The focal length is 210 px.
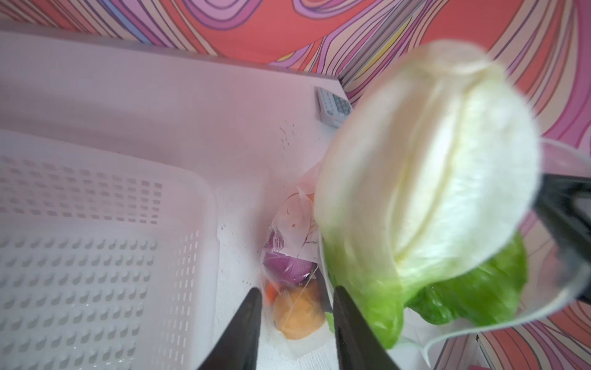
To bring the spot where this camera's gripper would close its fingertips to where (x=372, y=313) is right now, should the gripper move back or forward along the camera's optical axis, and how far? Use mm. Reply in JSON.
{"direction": "forward", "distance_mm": 24}

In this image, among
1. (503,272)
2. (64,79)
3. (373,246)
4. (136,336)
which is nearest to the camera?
(373,246)

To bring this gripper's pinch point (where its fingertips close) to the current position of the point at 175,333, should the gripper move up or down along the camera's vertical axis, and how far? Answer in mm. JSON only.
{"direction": "down", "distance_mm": 75}

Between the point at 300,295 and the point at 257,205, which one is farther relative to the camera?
the point at 257,205

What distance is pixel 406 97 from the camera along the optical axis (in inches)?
3.01

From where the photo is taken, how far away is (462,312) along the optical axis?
145 mm

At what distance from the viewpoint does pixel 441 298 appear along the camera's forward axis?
0.154 m

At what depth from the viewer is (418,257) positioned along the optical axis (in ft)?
0.299

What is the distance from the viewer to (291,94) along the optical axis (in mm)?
512

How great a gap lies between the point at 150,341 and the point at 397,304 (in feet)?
0.843

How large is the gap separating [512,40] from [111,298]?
0.765m

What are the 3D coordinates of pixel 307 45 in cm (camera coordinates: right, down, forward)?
(2.7, -33.0, 53.7)

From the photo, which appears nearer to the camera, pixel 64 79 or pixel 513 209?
pixel 513 209

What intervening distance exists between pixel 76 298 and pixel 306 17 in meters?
0.575

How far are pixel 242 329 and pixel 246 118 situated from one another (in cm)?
38.4

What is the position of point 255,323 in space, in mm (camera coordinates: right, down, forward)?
(-18, 56, 87)

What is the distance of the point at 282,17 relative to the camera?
1.452 feet

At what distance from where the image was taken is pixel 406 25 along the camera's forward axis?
1.822 feet

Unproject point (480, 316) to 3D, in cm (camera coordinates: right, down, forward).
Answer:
(11.8, 8.1, 13.3)

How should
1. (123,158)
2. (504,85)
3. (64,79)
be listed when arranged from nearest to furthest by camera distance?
(504,85), (123,158), (64,79)

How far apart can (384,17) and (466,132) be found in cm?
66.2

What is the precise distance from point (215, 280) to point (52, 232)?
18.1cm

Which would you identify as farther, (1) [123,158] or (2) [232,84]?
(2) [232,84]

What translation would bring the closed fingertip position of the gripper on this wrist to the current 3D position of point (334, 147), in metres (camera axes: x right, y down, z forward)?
(0.018, -0.066, 0.004)

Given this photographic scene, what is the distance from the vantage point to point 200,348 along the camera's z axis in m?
0.157

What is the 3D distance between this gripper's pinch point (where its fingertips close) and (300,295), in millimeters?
179

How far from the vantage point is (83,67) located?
0.289m
